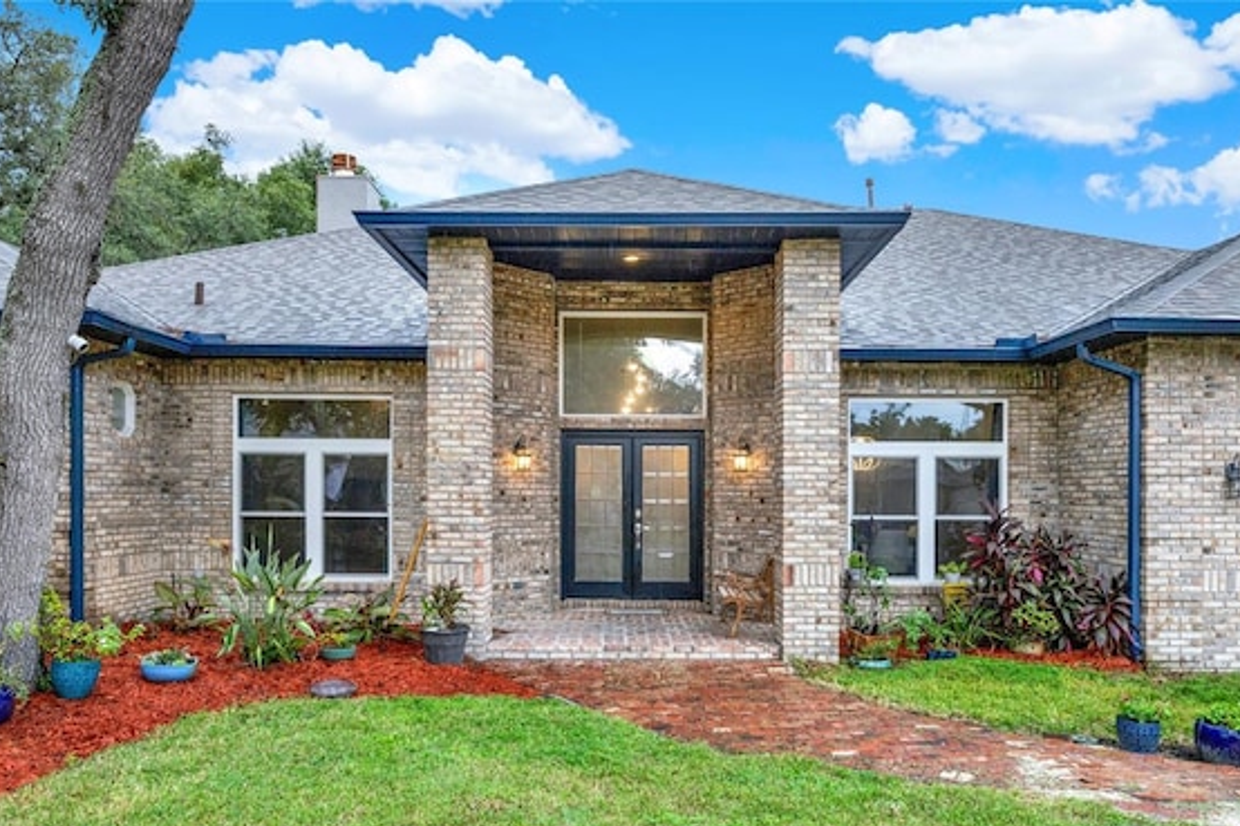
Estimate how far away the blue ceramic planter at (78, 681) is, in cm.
529.7
